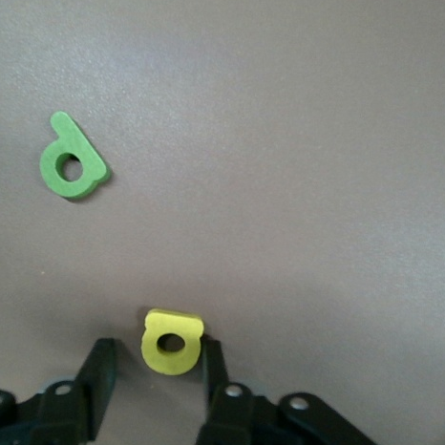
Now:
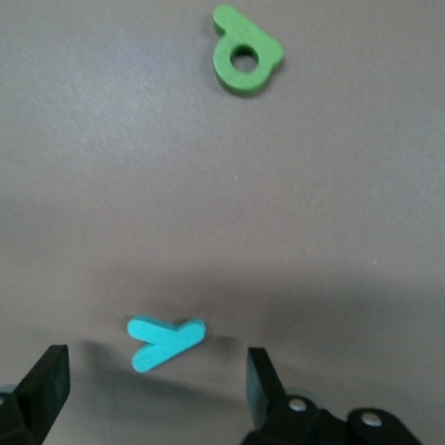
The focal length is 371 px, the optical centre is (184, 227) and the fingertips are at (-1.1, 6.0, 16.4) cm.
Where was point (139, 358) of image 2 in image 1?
out of view
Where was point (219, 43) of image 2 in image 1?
[49, 147]
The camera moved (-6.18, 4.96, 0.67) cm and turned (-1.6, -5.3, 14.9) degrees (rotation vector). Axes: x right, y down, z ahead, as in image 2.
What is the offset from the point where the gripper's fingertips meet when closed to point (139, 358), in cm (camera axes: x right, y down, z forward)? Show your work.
In image 1: out of view, so can't triangulate
Estimated depth ≈ 15.9 cm
Right of the camera = (x − centre x) × depth ÷ focal length = (139 − 184) × 15.9 ÷ 371 = -1.9 cm
Down from the camera = (y − centre y) × depth ÷ focal length = (358 − 227) × 15.9 ÷ 371 = 5.6 cm
From the fingertips = (right, down, depth) − fingertips = (-1.9, 5.6, 15.9) − (-1.1, 6.0, 16.4) = (-0.8, -0.4, -0.5) cm
Is that point where the fingertips would close? yes
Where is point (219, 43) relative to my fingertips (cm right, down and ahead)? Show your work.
In image 1: (49, 147)
Lens distortion: small
Without the rotation = (49, 147) rotated by (1.6, 5.3, -14.9) degrees = (69, 171)
Shift in x = 69 − 219 = -150 px
Pixels from centre = 69 − 184 = -115 px
Depth = (focal length × move right − pixels from centre × move ahead) ÷ shift = (371 × (-6.18) − (-115) × 0.67) ÷ (-150) = (-2292.78 − (-77.05)) ÷ (-150) = -2215.73 ÷ (-150) = 14.8 cm
Right of the camera = (x − centre x) × depth ÷ focal length = (219 − 184) × 14.8 ÷ 371 = 1.4 cm
Down from the camera = (y − centre y) × depth ÷ focal length = (43 − 227) × 14.8 ÷ 371 = -7.3 cm
From the fingertips = (right, down, depth) − fingertips = (1.4, -7.3, 14.8) − (-1.1, 6.0, 16.4) = (2.5, -13.3, -1.6) cm
Is that point where the fingertips would close? no
